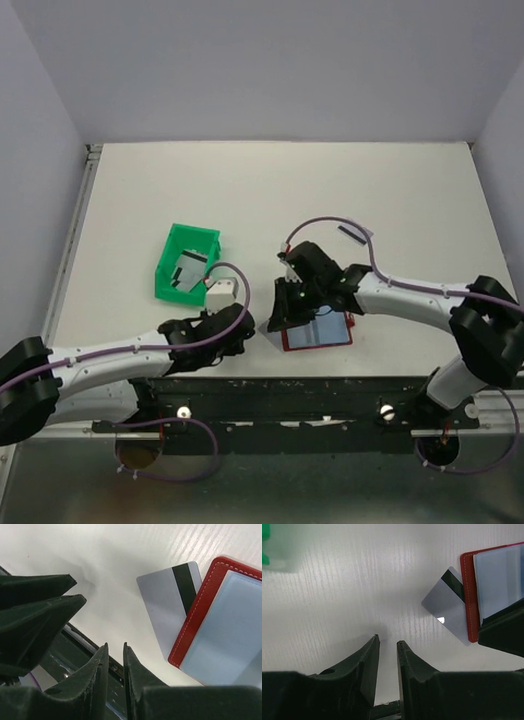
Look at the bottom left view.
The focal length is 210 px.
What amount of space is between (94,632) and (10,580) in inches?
4.38

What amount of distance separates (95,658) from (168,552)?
0.307 ft

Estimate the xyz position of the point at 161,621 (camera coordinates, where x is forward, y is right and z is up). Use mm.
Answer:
(187, 27, 0)

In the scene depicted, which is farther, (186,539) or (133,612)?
(133,612)

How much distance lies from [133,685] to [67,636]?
0.236 metres

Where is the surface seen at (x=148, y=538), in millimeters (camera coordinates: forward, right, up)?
(159, 13, 63)

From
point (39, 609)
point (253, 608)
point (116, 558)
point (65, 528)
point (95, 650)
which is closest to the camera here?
point (253, 608)

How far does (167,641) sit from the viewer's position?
0.193 metres

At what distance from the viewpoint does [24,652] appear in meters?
0.169

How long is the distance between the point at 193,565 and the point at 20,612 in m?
0.128

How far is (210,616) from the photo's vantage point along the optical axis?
15.3cm

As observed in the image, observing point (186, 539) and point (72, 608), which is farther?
point (72, 608)

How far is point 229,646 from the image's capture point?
153 mm

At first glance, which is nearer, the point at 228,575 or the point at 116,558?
the point at 228,575

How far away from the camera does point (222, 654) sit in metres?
0.159

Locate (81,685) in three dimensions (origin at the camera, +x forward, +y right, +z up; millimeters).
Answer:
(80, -19, -24)

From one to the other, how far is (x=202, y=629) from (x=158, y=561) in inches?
2.42

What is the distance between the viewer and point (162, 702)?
0.035 meters

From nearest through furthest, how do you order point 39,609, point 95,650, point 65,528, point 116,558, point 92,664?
point 92,664 → point 39,609 → point 116,558 → point 65,528 → point 95,650

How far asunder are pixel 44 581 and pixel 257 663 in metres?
0.179

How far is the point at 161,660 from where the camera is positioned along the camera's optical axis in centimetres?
20.8

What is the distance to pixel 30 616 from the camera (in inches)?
6.01

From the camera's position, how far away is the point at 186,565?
0.498ft
